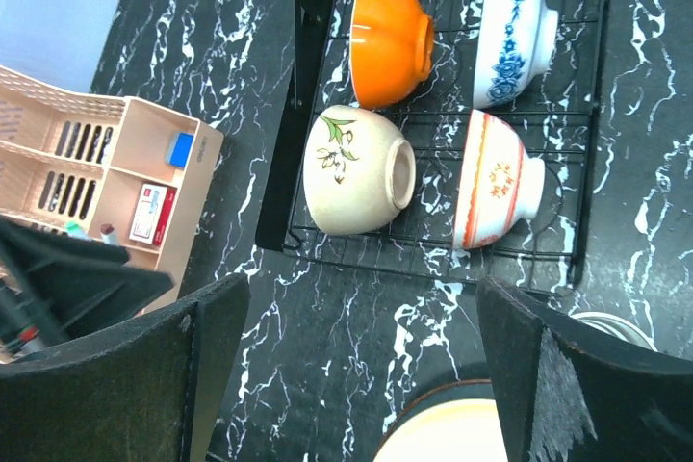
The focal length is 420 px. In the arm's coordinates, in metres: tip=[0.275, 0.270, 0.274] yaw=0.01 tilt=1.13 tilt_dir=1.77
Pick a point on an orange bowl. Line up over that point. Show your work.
Orange bowl: pixel (387, 48)
Spot straight below the gripper: (473, 310)
Error right in the picture: about -0.041 m
Error up in the picture: about 0.212 m
Picture right, in the arm's axes = (cos(yaw), sin(yaw)) = (cos(0.01), sin(0.01)) = (1.000, 0.010)
Picture up, in the arm's axes = (-sin(yaw), cos(yaw)) = (-0.010, 1.000)
Move = error right * picture right + error up * picture up = -0.041 * (1.000, 0.010) + 0.212 * (-0.010, 1.000) = (-0.043, 0.212) m
New position = tip + move = (0.275, 0.270) + (-0.043, 0.212) = (0.232, 0.482) m
Distance to move = sqrt((-0.043)^2 + 0.212^2) = 0.216 m
Lined up before the move (within 0.02 m)? 0.216 >= 0.02, so no
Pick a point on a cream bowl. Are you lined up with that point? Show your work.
Cream bowl: pixel (353, 171)
Spot straight below the gripper: (473, 310)
Error right in the picture: about -0.067 m
Error up in the picture: about 0.104 m
Picture right, in the arm's axes = (cos(yaw), sin(yaw)) = (cos(0.01), sin(0.01)) = (1.000, 0.010)
Picture up, in the arm's axes = (-sin(yaw), cos(yaw)) = (-0.010, 1.000)
Move = error right * picture right + error up * picture up = -0.067 * (1.000, 0.010) + 0.104 * (-0.010, 1.000) = (-0.068, 0.103) m
New position = tip + move = (0.275, 0.270) + (-0.068, 0.103) = (0.207, 0.373) m
Distance to move = sqrt((-0.068)^2 + 0.103^2) = 0.123 m
Lined up (within 0.02 m)? 0.123 >= 0.02, so no
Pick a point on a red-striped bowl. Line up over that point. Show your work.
Red-striped bowl: pixel (493, 181)
Spot straight below the gripper: (473, 310)
Error right in the picture: about 0.036 m
Error up in the picture: about 0.084 m
Picture right, in the arm's axes = (cos(yaw), sin(yaw)) = (cos(0.01), sin(0.01)) = (1.000, 0.010)
Picture up, in the arm's axes = (-sin(yaw), cos(yaw)) = (-0.010, 1.000)
Move = error right * picture right + error up * picture up = 0.036 * (1.000, 0.010) + 0.084 * (-0.010, 1.000) = (0.035, 0.084) m
New position = tip + move = (0.275, 0.270) + (0.035, 0.084) = (0.310, 0.354) m
Distance to move = sqrt(0.035^2 + 0.084^2) = 0.091 m
Lined up before the move (within 0.02 m)? 0.091 >= 0.02, so no
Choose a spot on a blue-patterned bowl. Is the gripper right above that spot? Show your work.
Blue-patterned bowl: pixel (512, 43)
Spot straight below the gripper: (473, 310)
Error right in the picture: about 0.058 m
Error up in the picture: about 0.189 m
Picture right, in the arm's axes = (cos(yaw), sin(yaw)) = (cos(0.01), sin(0.01)) = (1.000, 0.010)
Picture up, in the arm's axes = (-sin(yaw), cos(yaw)) = (-0.010, 1.000)
Move = error right * picture right + error up * picture up = 0.058 * (1.000, 0.010) + 0.189 * (-0.010, 1.000) = (0.056, 0.190) m
New position = tip + move = (0.275, 0.270) + (0.056, 0.190) = (0.331, 0.460) m
Distance to move = sqrt(0.056^2 + 0.190^2) = 0.198 m
Lined up (within 0.02 m)? 0.198 >= 0.02, so no
